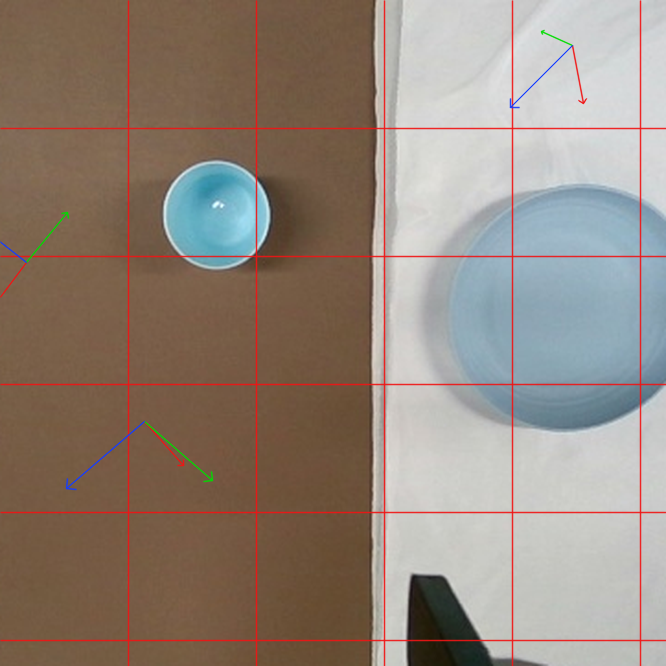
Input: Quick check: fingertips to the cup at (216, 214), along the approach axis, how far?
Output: It's 42.9 cm.
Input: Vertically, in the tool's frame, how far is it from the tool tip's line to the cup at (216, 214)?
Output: Approximately 13.2 cm up.
